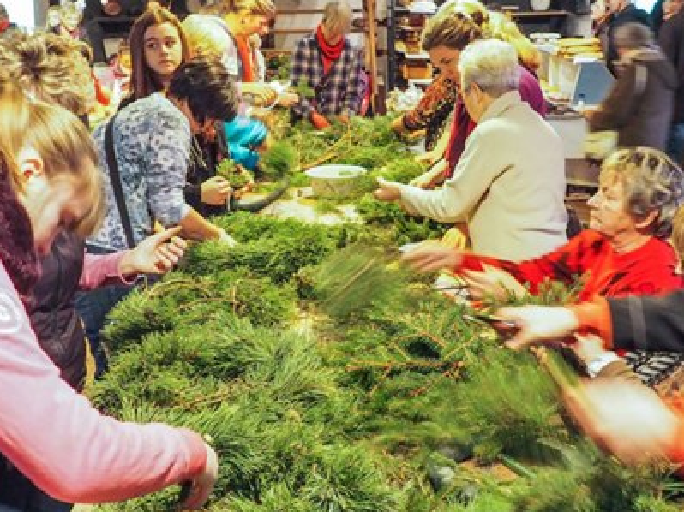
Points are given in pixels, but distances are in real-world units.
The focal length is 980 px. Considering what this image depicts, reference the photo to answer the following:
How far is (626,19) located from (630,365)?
22.8ft

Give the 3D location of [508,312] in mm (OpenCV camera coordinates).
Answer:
(319, 109, 1890)

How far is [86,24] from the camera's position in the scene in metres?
12.6

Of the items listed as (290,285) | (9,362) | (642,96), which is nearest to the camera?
(9,362)

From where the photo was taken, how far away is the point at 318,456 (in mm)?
1669

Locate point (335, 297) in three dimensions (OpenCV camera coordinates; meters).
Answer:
(-0.02, 0.09, 2.17)

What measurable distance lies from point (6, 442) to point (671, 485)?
895mm

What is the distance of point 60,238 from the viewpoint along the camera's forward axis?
7.36ft

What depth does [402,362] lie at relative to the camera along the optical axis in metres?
2.02

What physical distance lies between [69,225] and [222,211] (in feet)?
7.09

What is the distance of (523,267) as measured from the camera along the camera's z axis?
8.73 feet

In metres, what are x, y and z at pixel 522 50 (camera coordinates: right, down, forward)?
(0.90, -1.03, 4.90)

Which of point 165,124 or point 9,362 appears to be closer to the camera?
point 9,362

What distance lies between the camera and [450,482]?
1.60 meters

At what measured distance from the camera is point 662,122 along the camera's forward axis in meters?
3.89

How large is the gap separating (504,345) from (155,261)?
0.91 metres

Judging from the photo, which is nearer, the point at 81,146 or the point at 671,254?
the point at 81,146

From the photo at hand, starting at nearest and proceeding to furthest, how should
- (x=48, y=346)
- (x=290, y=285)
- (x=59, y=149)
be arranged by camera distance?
(x=59, y=149) < (x=48, y=346) < (x=290, y=285)

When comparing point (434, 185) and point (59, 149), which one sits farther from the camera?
point (434, 185)

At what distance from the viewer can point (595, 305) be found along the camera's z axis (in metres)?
1.86

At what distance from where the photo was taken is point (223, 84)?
332 cm

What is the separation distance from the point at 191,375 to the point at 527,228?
1619 mm

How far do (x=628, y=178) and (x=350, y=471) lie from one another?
1464 mm
